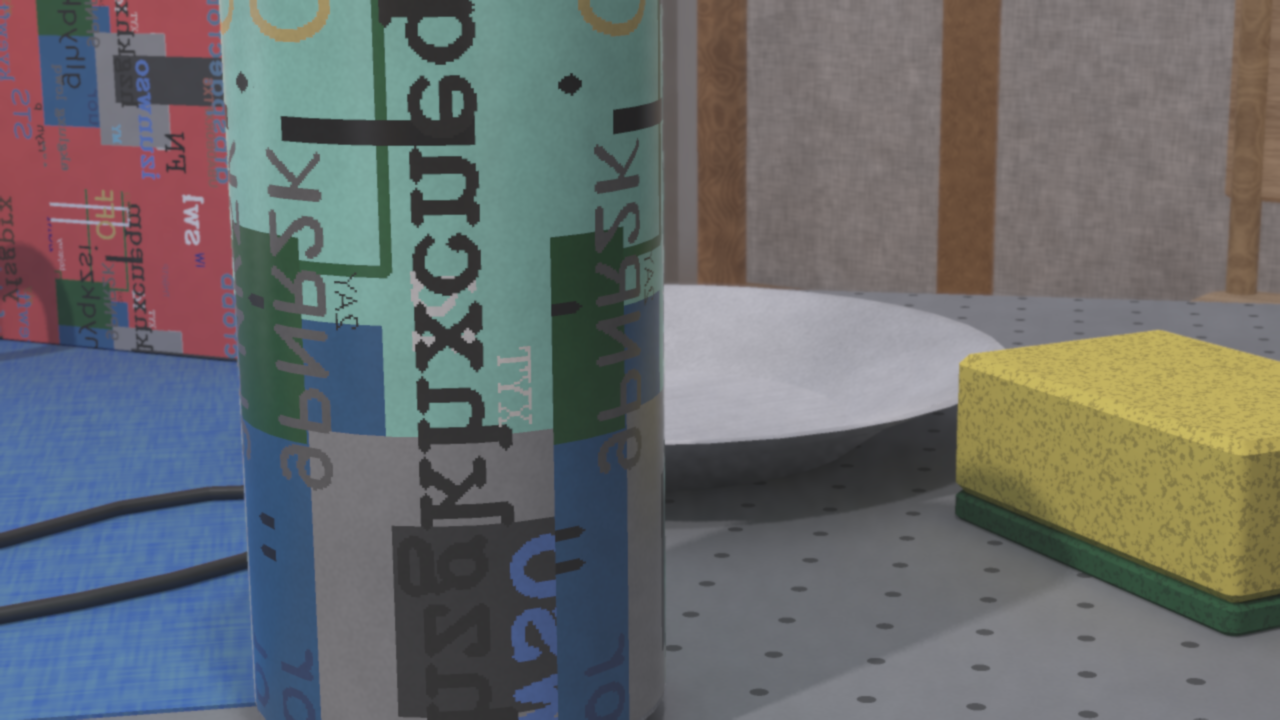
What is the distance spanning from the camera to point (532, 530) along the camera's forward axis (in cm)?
29.9

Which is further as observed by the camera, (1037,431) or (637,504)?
(1037,431)

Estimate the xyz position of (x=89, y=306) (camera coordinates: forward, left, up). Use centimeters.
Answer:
(60.8, 16.2, 1.6)

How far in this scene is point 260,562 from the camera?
0.314 m

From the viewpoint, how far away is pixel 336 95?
0.935ft

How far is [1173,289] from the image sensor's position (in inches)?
155.79

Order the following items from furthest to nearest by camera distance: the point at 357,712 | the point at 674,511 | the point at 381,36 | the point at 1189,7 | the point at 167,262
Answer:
1. the point at 1189,7
2. the point at 167,262
3. the point at 674,511
4. the point at 357,712
5. the point at 381,36

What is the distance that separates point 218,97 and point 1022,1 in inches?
142.23

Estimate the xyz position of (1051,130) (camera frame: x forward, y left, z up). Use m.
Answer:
(4.042, -0.803, 0.448)

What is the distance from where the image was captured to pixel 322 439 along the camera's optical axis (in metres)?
0.298

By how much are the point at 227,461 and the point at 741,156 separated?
329.8cm

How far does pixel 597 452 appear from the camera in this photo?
0.303m

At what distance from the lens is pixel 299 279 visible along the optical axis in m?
0.294

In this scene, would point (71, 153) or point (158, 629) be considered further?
point (71, 153)

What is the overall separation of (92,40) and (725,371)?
20.4 centimetres

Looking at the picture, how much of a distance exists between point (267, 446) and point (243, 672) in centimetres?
6.4

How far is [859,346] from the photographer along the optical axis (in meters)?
0.548
